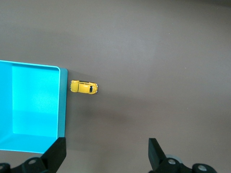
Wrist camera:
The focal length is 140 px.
length of the car seen at (x=83, y=87) = 11 centimetres
d(the bin seen at (x=63, y=104), the car seen at (x=83, y=87)) = 10 centimetres
required jaw opening for the car seen at (x=83, y=87) = 4 centimetres
